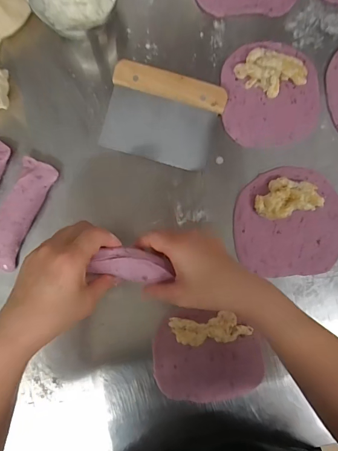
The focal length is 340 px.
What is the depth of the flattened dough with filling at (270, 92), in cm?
44.4
